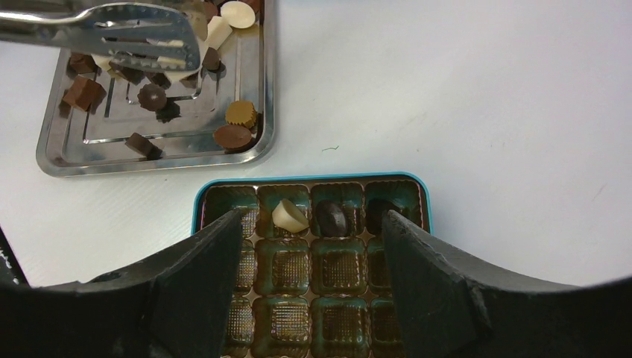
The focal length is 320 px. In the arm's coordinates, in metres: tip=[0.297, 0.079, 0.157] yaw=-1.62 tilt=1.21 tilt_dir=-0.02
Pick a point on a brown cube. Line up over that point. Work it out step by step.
Brown cube: at (86, 91)
Where the gripper would land: (324, 248)
Error right in the picture ≈ -0.265 m
Error up in the picture ≈ 0.175 m
Picture right, in the arm's axes = (cos(yaw), sin(yaw)) = (cos(-1.62), sin(-1.62)) = (-0.049, -0.999)
Picture up, in the arm's axes = (-sin(yaw), cos(yaw)) = (0.999, -0.049)
Move = error right × picture right + error up × picture up = -0.265 × (-0.049, -0.999) + 0.175 × (0.999, -0.049) = (0.188, 0.256) m
Goal = tip + move = (0.297, 0.079) + (0.188, 0.256) = (0.485, 0.335) m
Length of the move = √(0.188² + 0.256²) = 0.318 m
Lined up before the move (within 0.02 m)? 0.318 ≥ 0.02, so no
